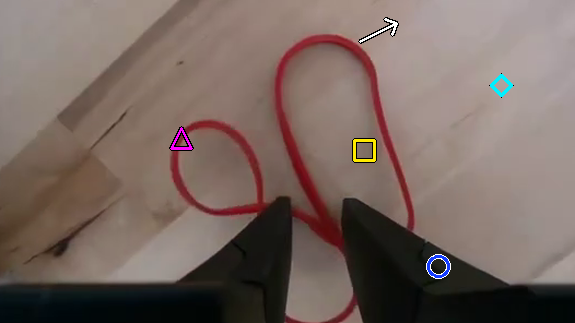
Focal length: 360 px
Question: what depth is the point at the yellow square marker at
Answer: about 10.2 cm

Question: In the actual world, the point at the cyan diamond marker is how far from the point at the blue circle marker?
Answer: about 6.2 cm

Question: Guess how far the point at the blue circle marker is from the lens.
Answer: about 6.4 cm

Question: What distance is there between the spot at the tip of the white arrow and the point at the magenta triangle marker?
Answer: about 6.7 cm

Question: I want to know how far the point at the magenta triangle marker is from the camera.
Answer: about 10.0 cm

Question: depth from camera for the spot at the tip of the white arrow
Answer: about 9.5 cm

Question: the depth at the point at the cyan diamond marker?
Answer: about 9.9 cm

